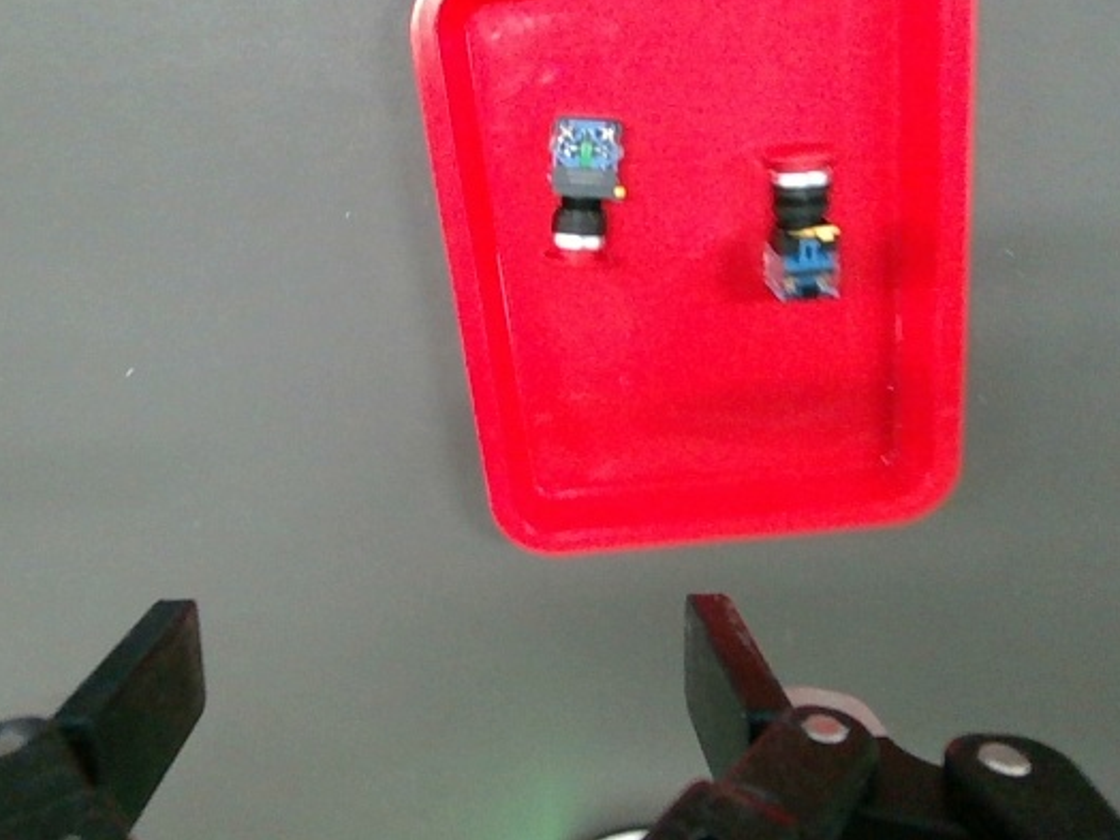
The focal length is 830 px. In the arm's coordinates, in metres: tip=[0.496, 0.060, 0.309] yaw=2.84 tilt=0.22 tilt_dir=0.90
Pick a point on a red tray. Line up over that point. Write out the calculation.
Red tray: at (659, 402)
Where the gripper would land: (524, 285)
Gap right in the image: about 0.077 m
Gap up in the image: about -0.070 m
Image right, in the arm's axes = (cos(yaw), sin(yaw)) = (cos(2.84), sin(2.84)) = (-0.955, 0.297)
Image up, in the arm's axes = (-sin(yaw), cos(yaw)) = (-0.297, -0.955)
Move = gap right * image right + gap up * image up = 0.077 * (-0.955, 0.297) + (-0.070) * (-0.297, -0.955) = (-0.053, 0.090) m
Target = tip + move = (0.496, 0.060) + (-0.053, 0.090) = (0.443, 0.150) m
Length of the move = sqrt((-0.053)^2 + 0.090^2) = 0.104 m
Lined up before the move (within 0.02 m)? 0.104 >= 0.02, so no
